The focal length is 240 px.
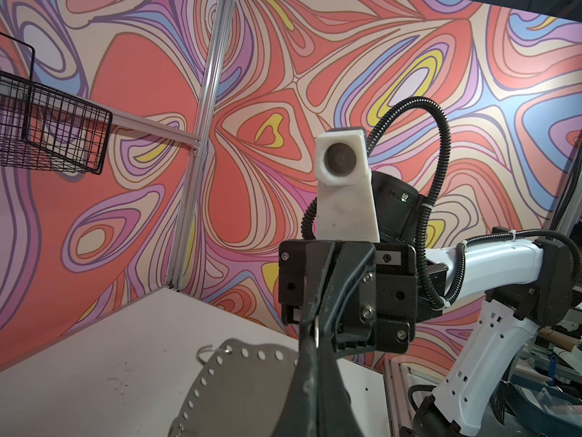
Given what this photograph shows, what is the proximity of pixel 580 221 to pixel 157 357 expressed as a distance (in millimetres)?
1047

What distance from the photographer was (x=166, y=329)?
2.147ft

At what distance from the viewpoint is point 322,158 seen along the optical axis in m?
0.177

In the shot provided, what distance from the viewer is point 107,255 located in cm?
64.8

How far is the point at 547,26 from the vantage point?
519mm

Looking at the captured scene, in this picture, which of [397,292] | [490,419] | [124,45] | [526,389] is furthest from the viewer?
[526,389]

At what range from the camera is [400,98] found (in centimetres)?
62.6

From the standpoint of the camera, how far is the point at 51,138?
466 millimetres

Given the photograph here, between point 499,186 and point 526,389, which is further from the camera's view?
point 526,389

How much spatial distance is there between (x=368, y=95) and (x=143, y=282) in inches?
32.59

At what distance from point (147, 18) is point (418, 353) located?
1.067 metres

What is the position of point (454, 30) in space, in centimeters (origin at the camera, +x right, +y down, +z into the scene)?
(41.3, -44.5, 57.2)

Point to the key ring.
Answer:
(199, 353)

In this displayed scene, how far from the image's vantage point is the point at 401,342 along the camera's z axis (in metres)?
0.161

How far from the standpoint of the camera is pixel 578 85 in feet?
1.697

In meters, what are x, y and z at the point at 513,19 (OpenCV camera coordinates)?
(0.541, -0.453, 0.535)

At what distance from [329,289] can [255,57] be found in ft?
2.572

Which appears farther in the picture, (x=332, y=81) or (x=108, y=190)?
(x=332, y=81)
